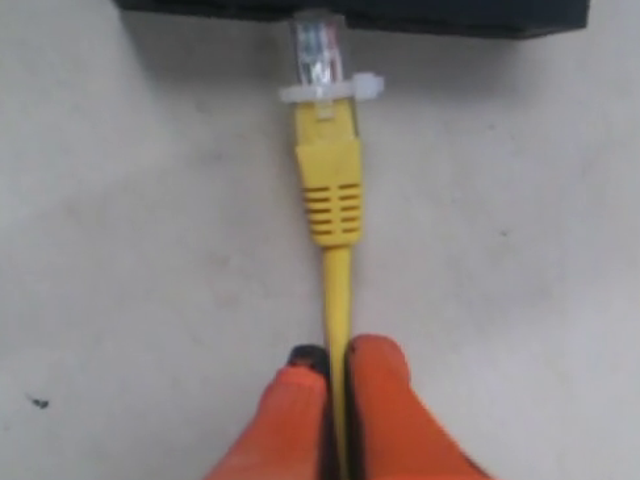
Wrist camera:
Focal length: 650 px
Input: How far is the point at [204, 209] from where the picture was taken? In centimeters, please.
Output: 12.8 cm
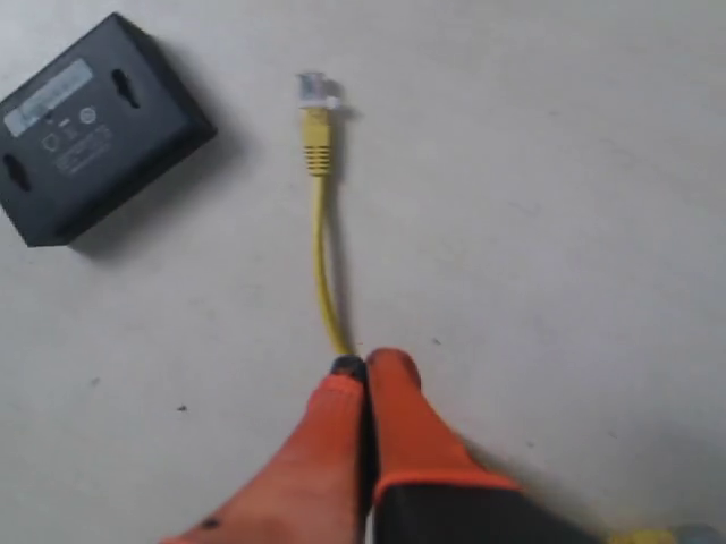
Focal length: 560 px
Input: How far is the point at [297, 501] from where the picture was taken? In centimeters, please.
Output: 6.7 cm
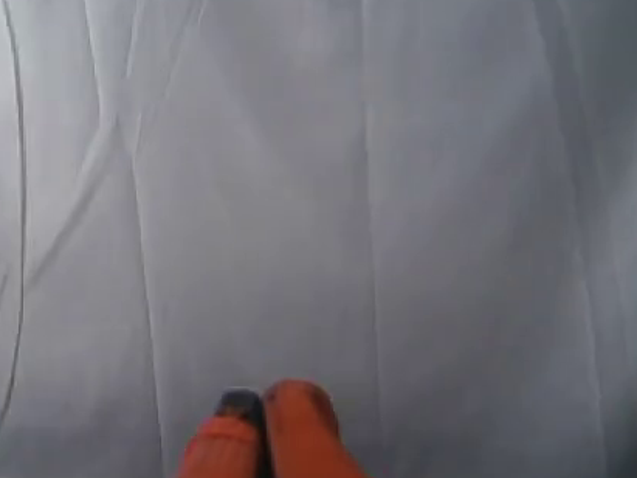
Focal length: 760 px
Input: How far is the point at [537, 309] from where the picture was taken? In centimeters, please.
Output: 79.1 cm
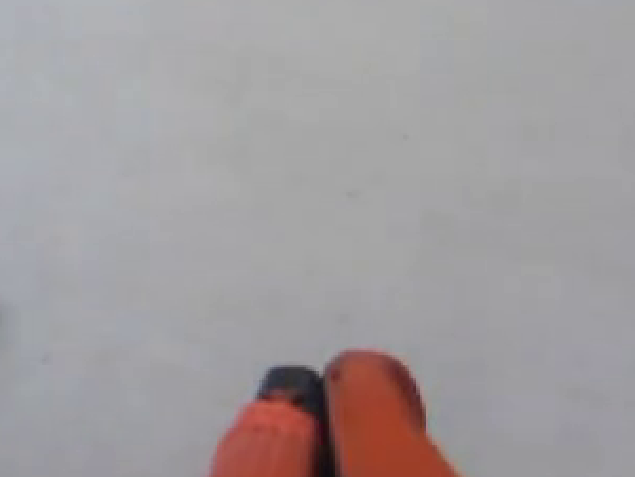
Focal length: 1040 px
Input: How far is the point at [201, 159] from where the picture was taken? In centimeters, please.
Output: 33.0 cm
